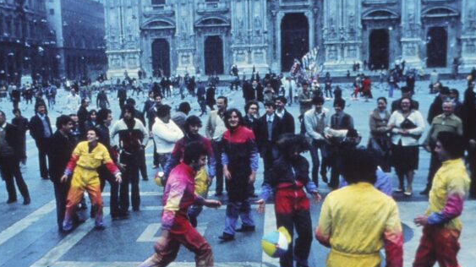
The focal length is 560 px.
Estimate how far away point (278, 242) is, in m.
4.12
